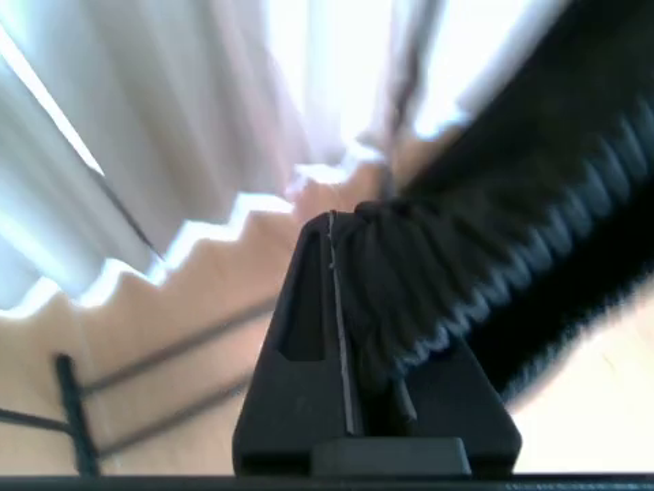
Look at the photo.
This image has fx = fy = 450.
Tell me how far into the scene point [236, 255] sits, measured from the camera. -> about 1341 mm
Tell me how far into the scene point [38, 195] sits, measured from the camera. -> about 931 mm
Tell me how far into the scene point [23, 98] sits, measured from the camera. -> about 716 mm
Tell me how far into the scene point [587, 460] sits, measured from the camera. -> about 1140 mm
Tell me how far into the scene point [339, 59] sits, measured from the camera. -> about 1044 mm
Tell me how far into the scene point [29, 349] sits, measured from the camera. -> about 1177 mm
